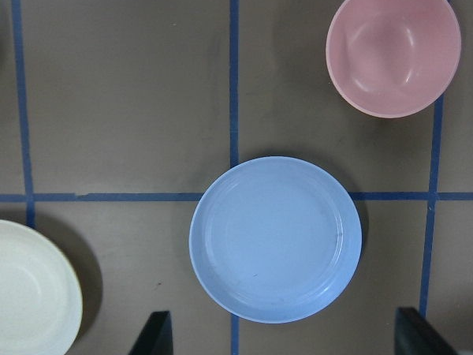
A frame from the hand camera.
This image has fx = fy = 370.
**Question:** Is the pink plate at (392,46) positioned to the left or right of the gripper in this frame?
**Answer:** Right, no doubt.

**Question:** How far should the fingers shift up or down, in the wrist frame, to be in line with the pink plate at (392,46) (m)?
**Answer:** I'd say 0.183 meters up.

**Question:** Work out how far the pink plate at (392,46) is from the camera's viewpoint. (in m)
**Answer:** Depth: 0.408 meters.

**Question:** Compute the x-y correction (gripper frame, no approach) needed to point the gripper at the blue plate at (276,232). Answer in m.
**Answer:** Go 0.014 meters right and 0.032 meters down.

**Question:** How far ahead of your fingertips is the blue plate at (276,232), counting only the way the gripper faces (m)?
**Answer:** Close to 0.285 meters.

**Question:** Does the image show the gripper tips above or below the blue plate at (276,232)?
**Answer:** In the image, the gripper tips are below the blue plate at (276,232).

